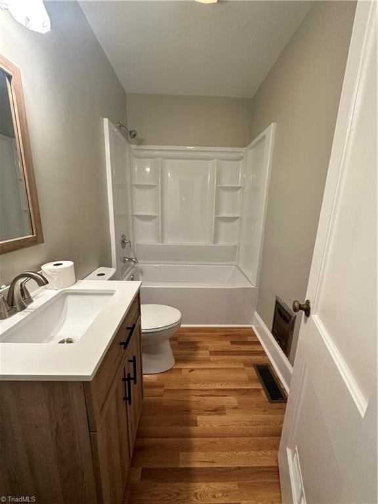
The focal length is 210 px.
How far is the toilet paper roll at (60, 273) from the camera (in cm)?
102.4
